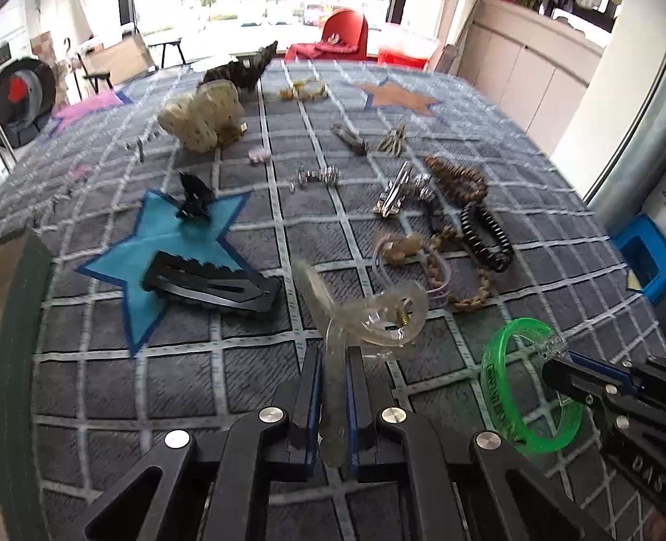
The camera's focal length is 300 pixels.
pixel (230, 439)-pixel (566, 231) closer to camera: pixel (230, 439)
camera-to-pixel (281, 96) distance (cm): 31.3
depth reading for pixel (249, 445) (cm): 6.2
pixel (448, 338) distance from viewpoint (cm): 15.9
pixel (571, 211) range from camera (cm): 26.3
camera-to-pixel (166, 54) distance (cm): 116.9
